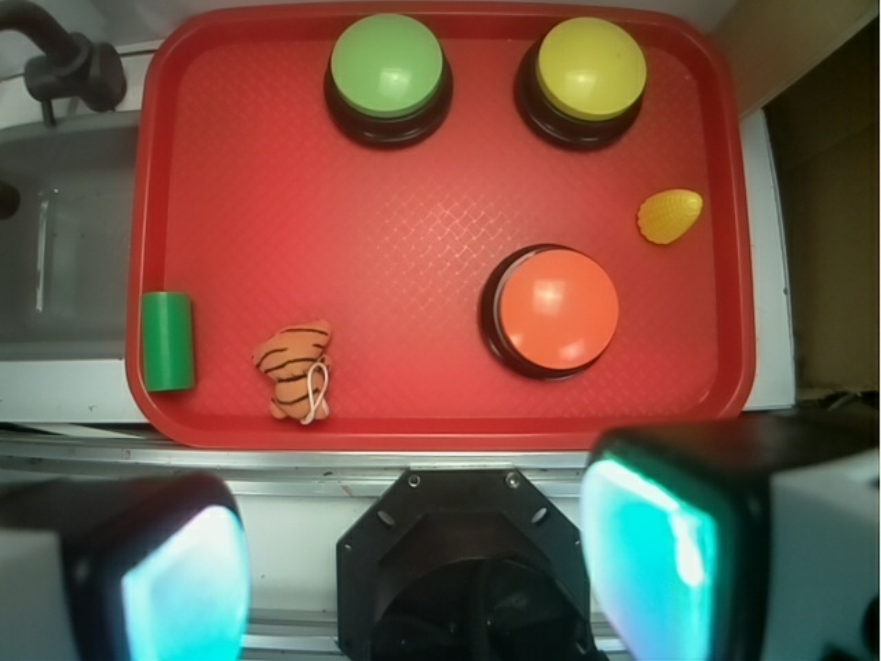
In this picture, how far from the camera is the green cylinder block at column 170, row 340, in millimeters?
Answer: Roughly 275 mm from the viewpoint.
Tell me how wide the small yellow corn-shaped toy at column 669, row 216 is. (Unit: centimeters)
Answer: I'd put it at 4.0 cm.
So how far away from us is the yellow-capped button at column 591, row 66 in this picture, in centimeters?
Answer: The camera is 27.0 cm from the yellow-capped button at column 591, row 66.
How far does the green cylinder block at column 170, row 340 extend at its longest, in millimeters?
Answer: Roughly 60 mm.
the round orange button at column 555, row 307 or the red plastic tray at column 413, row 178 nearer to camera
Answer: Pretty sure it's the round orange button.
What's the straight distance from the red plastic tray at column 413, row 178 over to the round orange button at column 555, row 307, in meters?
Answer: My estimate is 0.130 m.
